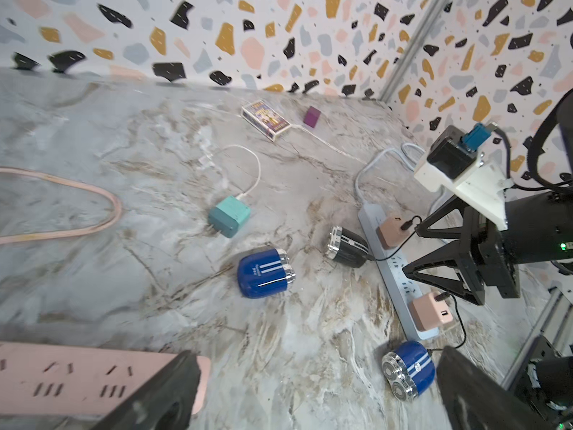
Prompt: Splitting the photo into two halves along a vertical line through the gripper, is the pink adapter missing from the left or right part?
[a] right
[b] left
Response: [b] left

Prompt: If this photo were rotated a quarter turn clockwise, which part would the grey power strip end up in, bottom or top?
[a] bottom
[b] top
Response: [a] bottom

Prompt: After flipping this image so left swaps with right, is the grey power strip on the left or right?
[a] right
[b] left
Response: [b] left

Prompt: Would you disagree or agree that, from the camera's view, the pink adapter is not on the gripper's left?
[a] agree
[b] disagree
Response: [a] agree

